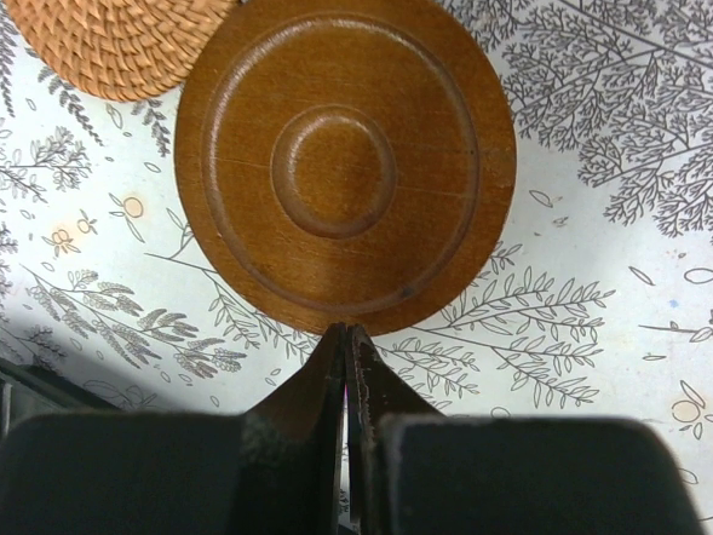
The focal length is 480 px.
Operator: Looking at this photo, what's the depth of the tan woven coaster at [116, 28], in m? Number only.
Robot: 0.157
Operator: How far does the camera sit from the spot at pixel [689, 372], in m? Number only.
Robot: 0.142
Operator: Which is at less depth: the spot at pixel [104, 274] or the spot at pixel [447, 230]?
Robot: spot at pixel [447, 230]
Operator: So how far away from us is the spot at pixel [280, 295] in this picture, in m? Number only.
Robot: 0.162
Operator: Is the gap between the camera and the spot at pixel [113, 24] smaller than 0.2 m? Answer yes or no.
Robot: yes
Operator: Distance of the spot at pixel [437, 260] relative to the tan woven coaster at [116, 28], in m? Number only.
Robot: 0.131
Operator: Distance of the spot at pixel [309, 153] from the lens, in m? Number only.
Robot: 0.147
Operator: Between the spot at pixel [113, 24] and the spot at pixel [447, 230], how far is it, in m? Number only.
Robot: 0.130
